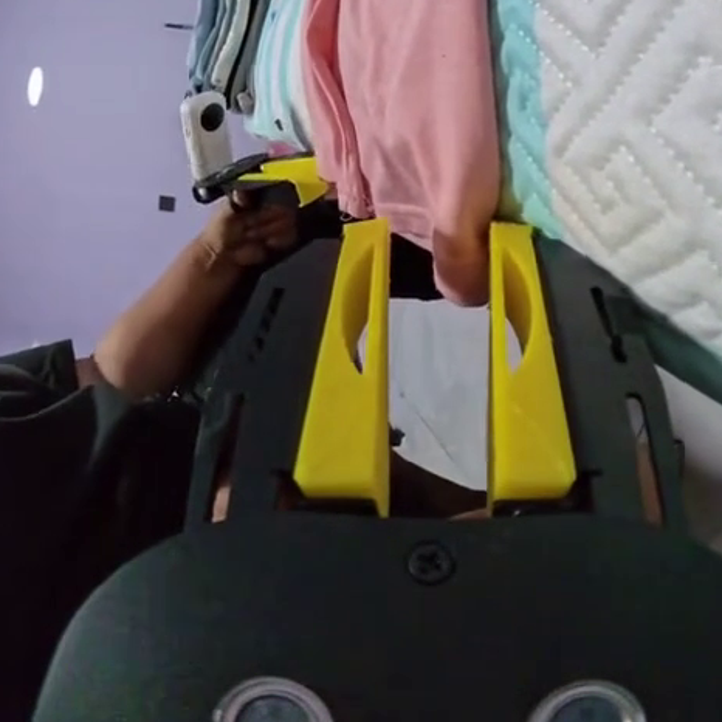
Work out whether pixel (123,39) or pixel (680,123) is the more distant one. I think pixel (123,39).
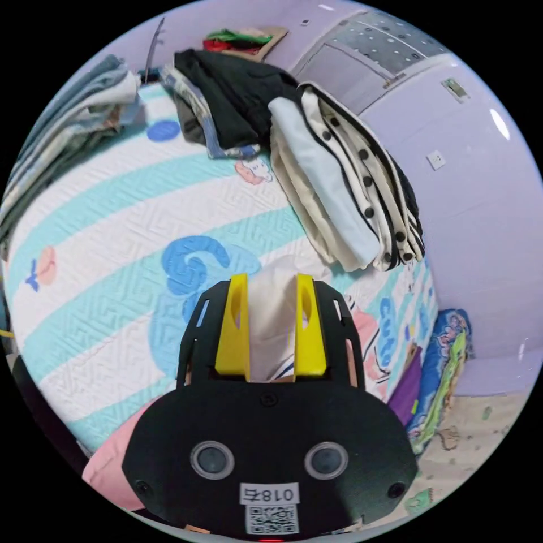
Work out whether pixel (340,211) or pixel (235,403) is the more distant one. I think pixel (340,211).
